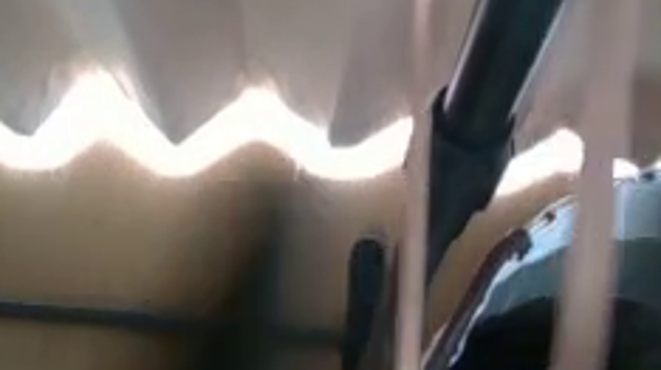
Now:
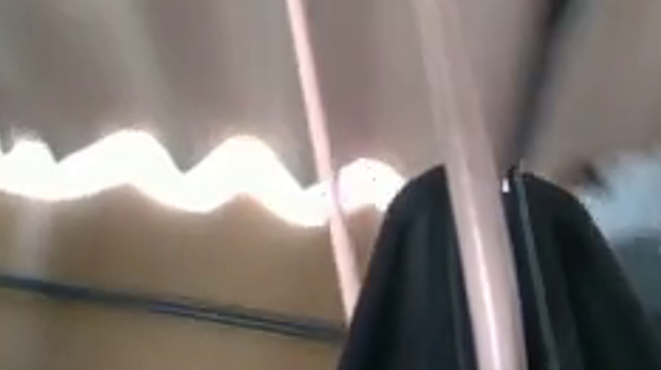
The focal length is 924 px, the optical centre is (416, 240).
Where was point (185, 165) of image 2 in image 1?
[21, 121]
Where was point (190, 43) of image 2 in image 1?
out of view
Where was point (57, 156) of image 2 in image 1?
out of view
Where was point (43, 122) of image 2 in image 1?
out of view
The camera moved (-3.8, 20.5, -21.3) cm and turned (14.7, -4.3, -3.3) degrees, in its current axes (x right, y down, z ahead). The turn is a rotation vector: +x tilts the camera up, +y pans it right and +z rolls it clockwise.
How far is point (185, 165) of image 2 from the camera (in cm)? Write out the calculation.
Same point in image 1: (21, 121)
Lens distortion: small
Without the rotation = (21, 121) rotated by (-14.7, 4.3, 3.3) degrees = (102, 339)
Disparity in y = 339 - 165 = 174 px
Pixels from centre = 339 - 240 = 99 px
Depth = (focal length * move down - pixels from centre * move ahead) / disparity = (924 * 20.5 - 99 * (-21.3)) / 174 = (18942 - (-2108.7)) / 174 = 21050.7 / 174 = 121.0 cm
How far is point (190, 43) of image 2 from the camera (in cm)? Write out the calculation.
Same point in image 1: out of view, so can't triangulate
Estimated depth ≈ 101.2 cm
